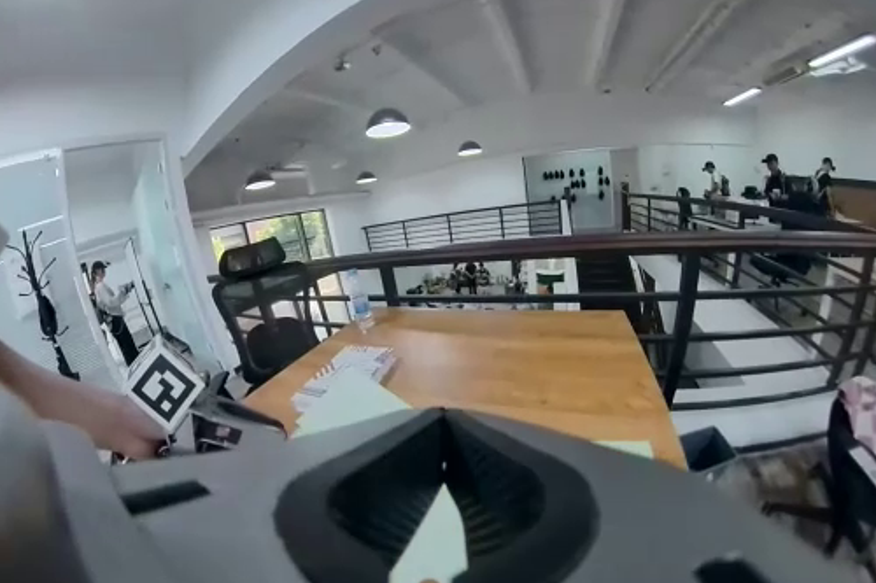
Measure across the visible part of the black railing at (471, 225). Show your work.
Actual size ≈ 562.8 cm
Opposite edges: (367, 237), (562, 216)
Apparent size = √((562 − 367)² + (237 − 216)²) = 196 px
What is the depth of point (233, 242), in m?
4.964
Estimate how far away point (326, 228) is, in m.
7.244
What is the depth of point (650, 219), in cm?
412.0
